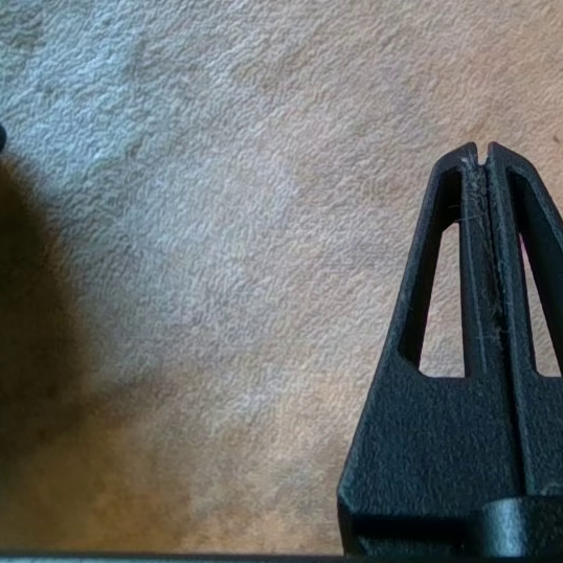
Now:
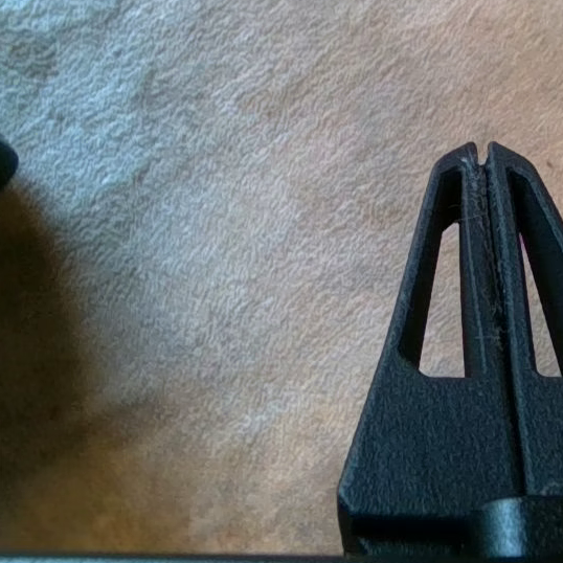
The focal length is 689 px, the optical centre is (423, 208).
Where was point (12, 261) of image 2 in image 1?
[3, 238]
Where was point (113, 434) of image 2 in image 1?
[111, 413]
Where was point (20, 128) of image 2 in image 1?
[7, 101]
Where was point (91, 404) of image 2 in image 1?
[88, 383]
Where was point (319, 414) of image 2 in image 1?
[319, 394]
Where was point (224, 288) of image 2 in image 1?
[221, 266]
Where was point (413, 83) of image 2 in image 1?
[415, 54]
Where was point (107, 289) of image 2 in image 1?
[101, 267]
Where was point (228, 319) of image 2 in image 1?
[226, 298]
